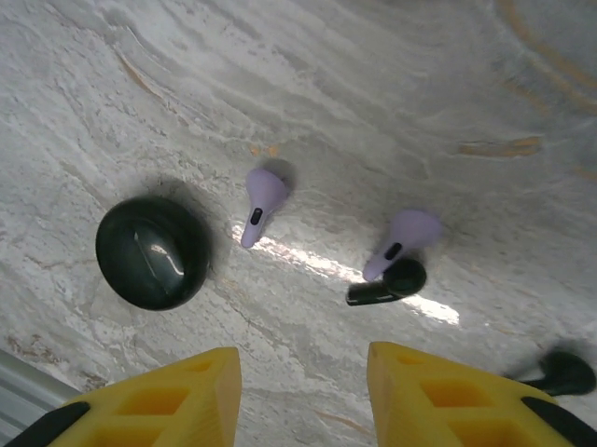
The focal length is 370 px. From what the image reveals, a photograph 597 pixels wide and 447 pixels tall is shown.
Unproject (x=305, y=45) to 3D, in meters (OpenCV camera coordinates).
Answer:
(0.002, -0.061, 0.124)

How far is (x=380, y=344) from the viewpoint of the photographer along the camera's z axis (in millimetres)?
89

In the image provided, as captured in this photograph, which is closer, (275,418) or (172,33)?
(172,33)

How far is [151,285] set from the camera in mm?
145

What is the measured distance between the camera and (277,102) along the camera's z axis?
13.2cm

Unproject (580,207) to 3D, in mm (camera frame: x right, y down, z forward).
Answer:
(89, -5, 114)

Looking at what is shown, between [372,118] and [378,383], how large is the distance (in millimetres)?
84

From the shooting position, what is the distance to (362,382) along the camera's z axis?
0.507ft

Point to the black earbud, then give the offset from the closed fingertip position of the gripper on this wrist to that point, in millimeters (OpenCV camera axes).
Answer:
(387,284), offset (29, -14, 32)

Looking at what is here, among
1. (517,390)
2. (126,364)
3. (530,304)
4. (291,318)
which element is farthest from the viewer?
(126,364)

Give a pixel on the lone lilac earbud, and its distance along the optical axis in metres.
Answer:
(260, 206), 0.137 metres

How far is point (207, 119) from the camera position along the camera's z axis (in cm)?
14.1

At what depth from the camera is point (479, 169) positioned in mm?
119

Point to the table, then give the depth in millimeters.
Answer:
[373, 92], 122 millimeters

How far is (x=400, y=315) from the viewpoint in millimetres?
141

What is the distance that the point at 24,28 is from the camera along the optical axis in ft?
0.500

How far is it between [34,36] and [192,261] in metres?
0.117

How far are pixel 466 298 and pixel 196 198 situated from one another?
11.3 cm

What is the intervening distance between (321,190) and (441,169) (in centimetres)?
4.3
